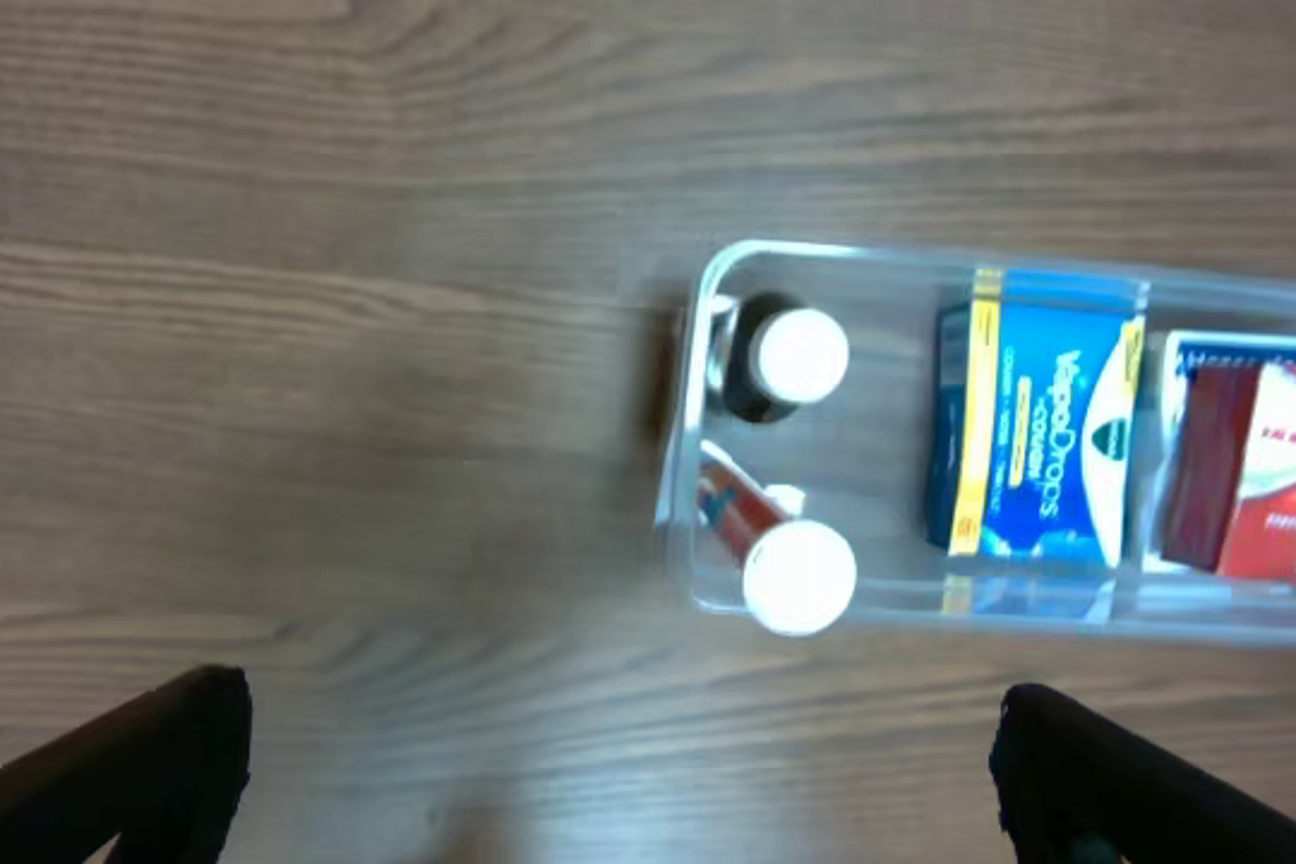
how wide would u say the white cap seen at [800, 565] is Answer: Close to 35 millimeters.
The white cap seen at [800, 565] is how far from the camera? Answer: The depth is 231 millimeters.
